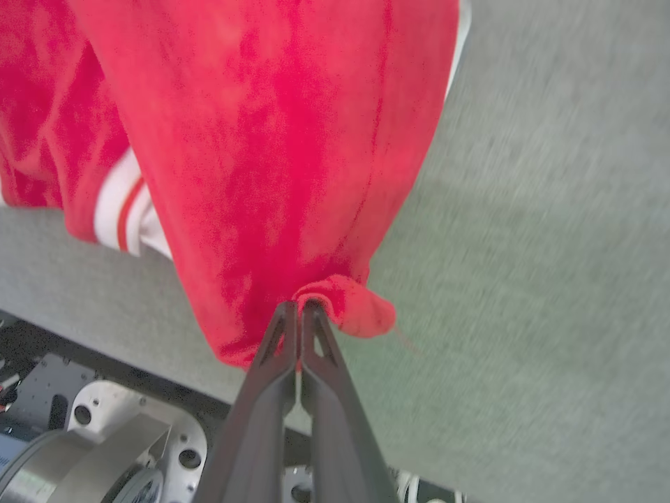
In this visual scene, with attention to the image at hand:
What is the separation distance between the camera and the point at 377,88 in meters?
0.117

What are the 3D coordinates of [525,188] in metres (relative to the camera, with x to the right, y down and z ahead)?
(0.062, -0.021, 0.122)

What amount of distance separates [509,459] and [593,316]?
63 mm

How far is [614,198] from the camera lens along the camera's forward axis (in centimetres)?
12.1

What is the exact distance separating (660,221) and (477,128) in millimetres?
66

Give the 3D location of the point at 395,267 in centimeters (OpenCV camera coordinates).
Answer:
(2.1, 0.6, 12.9)

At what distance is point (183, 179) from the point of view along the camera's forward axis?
0.122 meters

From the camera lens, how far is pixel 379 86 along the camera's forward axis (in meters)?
0.117

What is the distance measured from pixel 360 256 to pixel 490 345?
0.057 meters

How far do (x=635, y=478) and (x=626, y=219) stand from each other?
3.83 inches

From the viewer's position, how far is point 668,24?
11.1 centimetres

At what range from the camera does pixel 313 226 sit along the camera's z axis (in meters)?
0.126

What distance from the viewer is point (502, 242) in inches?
4.93

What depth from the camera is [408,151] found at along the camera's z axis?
4.83 inches

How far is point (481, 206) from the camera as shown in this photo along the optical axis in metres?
0.123

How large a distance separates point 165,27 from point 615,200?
16.2 centimetres

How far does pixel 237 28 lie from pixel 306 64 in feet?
0.089

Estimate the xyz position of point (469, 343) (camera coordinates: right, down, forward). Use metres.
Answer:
(0.048, 0.033, 0.133)
